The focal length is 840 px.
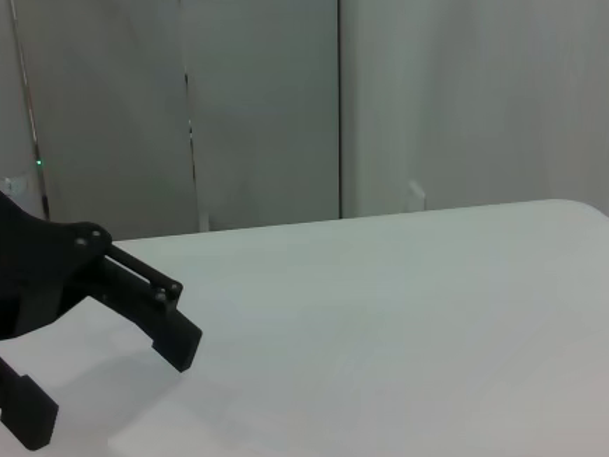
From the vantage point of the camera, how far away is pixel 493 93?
1.215m

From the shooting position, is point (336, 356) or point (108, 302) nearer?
point (108, 302)

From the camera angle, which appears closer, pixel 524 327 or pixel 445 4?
pixel 524 327

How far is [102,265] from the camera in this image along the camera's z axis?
0.326 metres

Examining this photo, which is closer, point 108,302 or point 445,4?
point 108,302

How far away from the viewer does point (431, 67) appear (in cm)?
143.4

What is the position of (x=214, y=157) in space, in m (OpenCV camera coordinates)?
(-0.219, -0.173, 2.061)

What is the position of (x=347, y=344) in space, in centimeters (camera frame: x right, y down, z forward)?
(2.8, 7.6, 55.9)

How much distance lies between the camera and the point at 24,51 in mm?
1893

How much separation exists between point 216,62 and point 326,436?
1.589 meters

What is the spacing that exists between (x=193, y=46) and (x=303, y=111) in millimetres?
302

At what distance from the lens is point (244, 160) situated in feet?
6.804

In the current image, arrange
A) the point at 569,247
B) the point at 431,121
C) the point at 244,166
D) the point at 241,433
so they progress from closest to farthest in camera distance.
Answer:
the point at 241,433 → the point at 569,247 → the point at 431,121 → the point at 244,166

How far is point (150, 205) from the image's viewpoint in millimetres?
2093

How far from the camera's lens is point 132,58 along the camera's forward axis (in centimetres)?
193.3

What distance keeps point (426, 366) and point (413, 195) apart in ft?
3.566

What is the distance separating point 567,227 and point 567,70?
349 mm

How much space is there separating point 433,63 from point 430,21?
70mm

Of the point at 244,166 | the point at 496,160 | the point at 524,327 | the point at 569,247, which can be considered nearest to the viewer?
the point at 524,327

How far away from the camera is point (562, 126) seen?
104.0cm

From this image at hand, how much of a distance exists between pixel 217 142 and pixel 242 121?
0.081 meters

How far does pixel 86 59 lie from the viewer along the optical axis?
191.8 cm

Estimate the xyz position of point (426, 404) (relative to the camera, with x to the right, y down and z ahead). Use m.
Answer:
(0.071, 0.102, 0.500)
